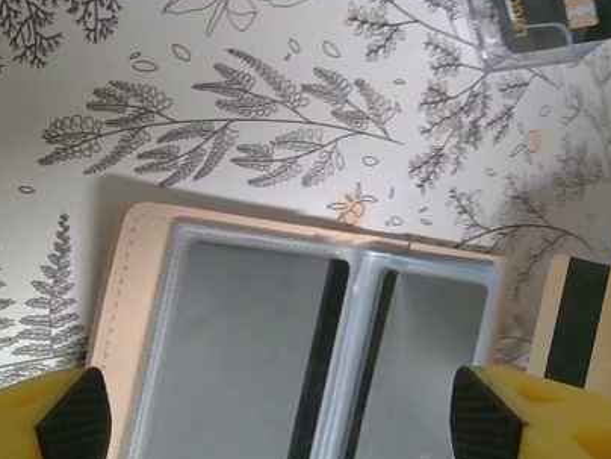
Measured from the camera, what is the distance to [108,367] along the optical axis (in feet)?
0.456

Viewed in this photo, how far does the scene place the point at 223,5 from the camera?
0.146 metres

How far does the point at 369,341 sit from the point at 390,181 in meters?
0.051

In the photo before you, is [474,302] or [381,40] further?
[474,302]

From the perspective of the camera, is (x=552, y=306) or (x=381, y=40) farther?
(x=552, y=306)

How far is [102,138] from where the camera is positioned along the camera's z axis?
0.133 meters

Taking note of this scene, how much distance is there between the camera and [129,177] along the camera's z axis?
0.139 m

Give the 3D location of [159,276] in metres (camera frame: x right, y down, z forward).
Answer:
(-0.036, 0.011, 0.144)

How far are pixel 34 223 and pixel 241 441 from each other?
0.262 feet

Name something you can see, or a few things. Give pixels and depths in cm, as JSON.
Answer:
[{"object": "wallet", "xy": [124, 330], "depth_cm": 14.0}, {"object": "card holder", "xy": [521, 50], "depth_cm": 21.0}]

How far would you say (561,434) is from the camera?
7.1 cm

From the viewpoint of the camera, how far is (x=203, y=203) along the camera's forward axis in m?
0.153

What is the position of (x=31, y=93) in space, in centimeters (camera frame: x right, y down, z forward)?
(-6.0, -2.9, 12.2)

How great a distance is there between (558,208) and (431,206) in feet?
0.261

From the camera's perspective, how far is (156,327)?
0.468 feet

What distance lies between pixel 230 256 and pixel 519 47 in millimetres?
133

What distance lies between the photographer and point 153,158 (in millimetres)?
142

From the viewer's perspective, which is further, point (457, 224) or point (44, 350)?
point (457, 224)
